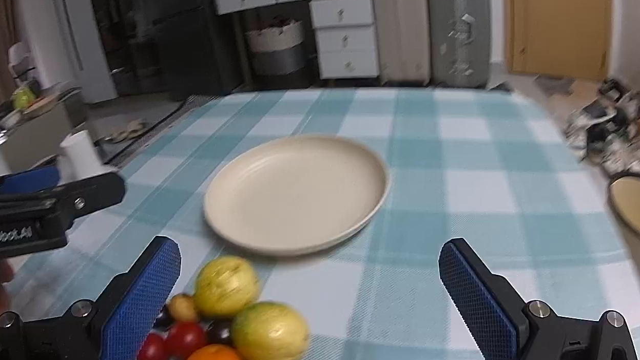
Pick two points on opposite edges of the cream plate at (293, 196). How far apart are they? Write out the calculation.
Physical span ≈ 19.3 cm
Edge pixels: (204, 213), (389, 176)
Span in the image = √((389 - 204)² + (213 - 176)²) = 189 px
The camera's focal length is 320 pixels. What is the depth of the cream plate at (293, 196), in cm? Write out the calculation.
Depth = focal length · physical span / span in the image = 320 · 19.3 / 189 = 32.7 cm
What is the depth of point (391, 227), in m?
0.288
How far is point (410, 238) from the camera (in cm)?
27.1
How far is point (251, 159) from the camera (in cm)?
39.9
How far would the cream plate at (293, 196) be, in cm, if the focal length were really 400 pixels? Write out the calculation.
Depth = focal length · physical span / span in the image = 400 · 19.3 / 189 = 40.8 cm
